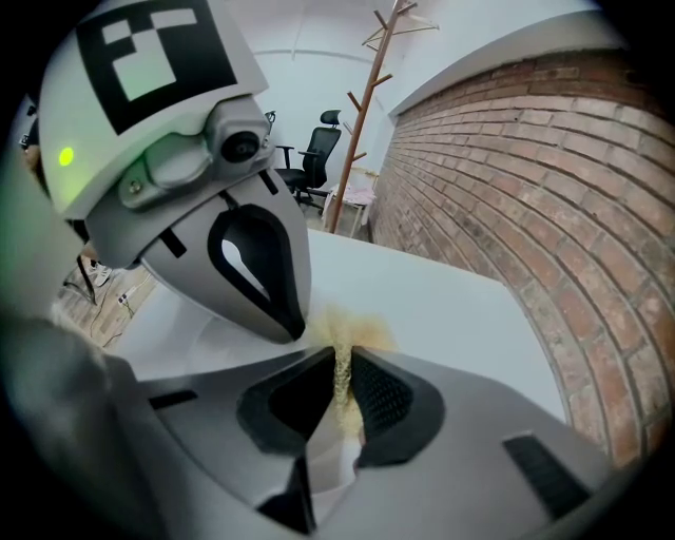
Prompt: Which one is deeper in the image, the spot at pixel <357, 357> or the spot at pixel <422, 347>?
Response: The spot at pixel <422, 347> is further.

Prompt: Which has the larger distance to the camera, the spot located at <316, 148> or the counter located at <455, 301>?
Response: The spot located at <316, 148>, by depth.

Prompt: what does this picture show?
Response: a grey and black gripper is holding something pale yellowish over a white table, with another similar gripper right beside it.

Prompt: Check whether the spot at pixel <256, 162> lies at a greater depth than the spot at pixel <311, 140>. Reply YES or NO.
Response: NO

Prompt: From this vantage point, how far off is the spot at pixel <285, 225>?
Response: The depth is 4.5 inches.

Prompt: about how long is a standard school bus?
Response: a full-size school bus is usually around 35 to 40 feet long, or roughly 11 to 12 metres.

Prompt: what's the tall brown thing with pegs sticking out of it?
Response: it's a wooden coat stand.

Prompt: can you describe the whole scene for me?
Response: two grey grippers with black fingertips meet over a white table, and one of them has a black and white square marker and a glowing green light on it. a brick wall runs along the right side. in the back there's a black office chair and a wooden coat stand near a white wall.

